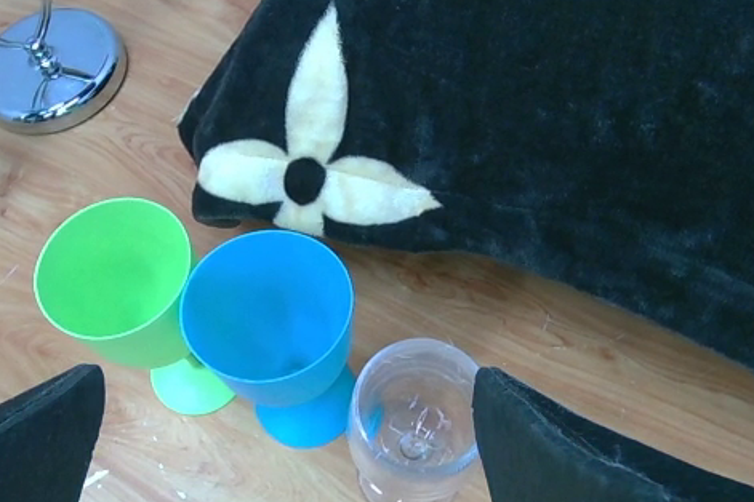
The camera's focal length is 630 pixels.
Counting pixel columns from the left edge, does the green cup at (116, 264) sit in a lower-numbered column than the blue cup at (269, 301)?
yes
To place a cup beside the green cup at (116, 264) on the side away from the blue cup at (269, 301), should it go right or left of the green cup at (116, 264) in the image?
left
